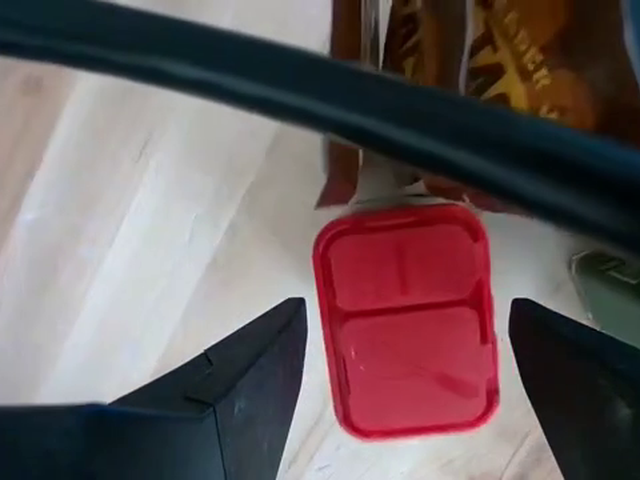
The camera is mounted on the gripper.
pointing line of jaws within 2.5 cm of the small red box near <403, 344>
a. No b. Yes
b. Yes
